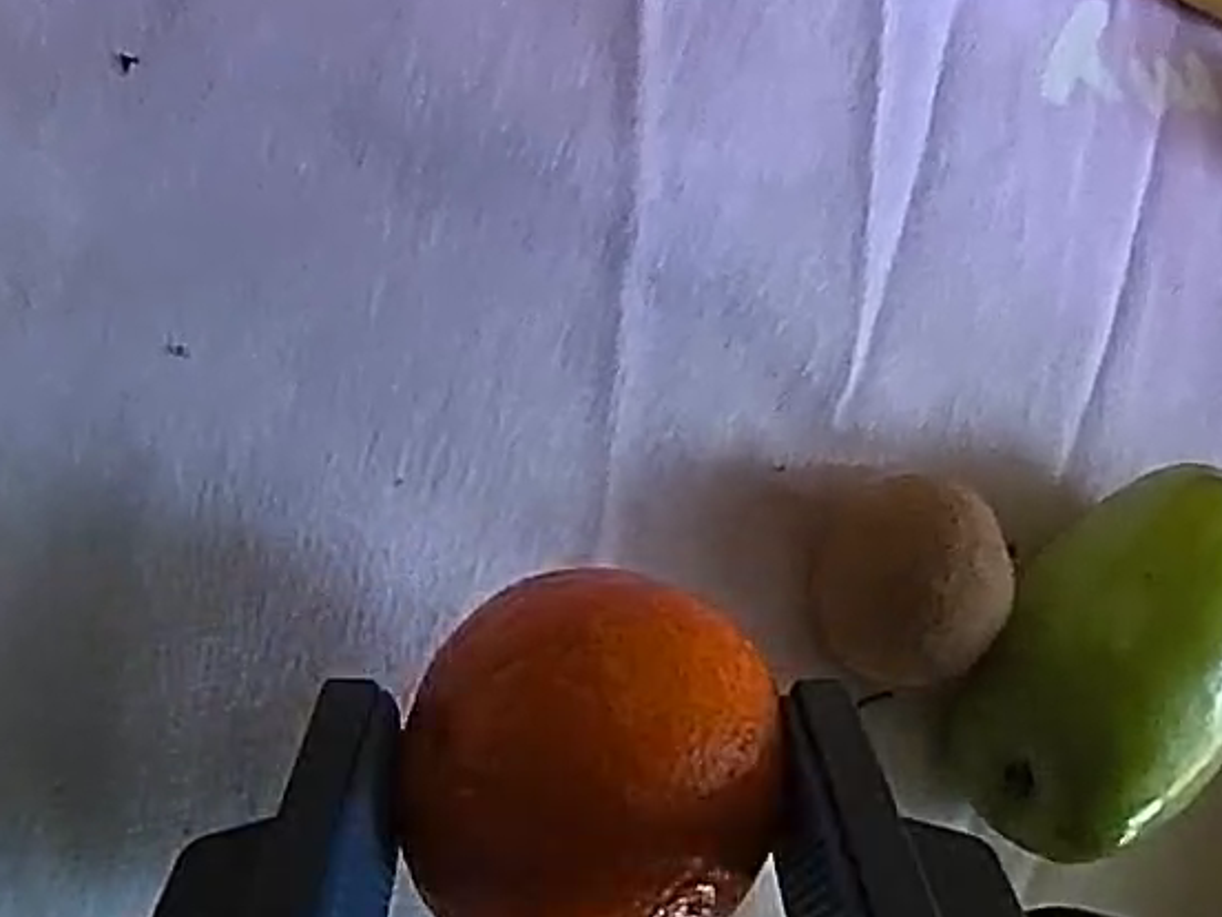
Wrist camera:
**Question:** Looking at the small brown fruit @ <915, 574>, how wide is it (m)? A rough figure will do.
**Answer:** 0.02 m

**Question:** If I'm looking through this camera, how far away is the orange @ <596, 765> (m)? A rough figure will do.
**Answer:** 0.10 m

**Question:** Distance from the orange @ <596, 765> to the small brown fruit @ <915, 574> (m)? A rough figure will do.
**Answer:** 0.06 m

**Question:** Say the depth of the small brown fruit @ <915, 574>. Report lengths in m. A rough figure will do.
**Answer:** 0.15 m

